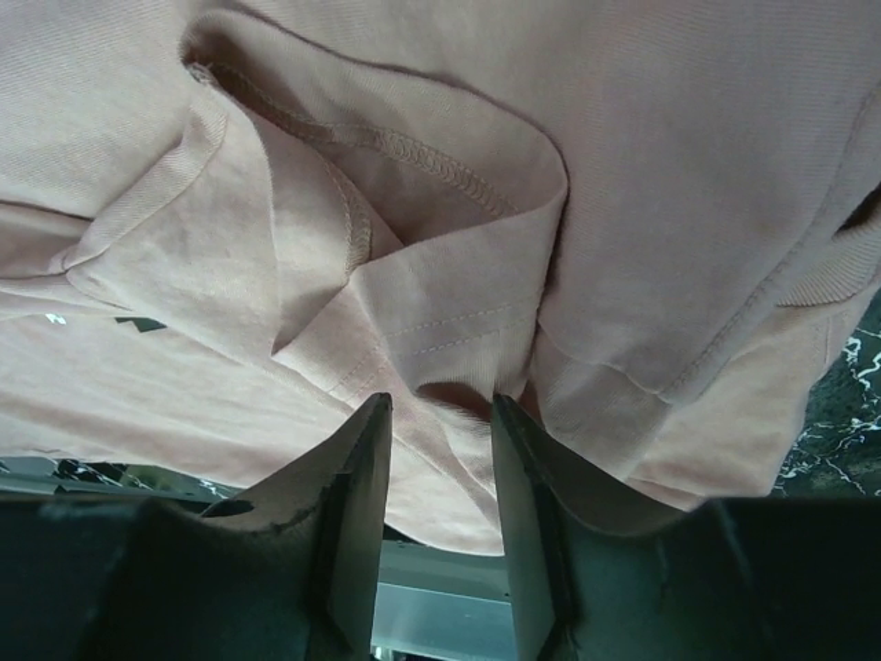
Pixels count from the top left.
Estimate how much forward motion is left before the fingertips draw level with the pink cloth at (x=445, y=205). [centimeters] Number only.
3.8

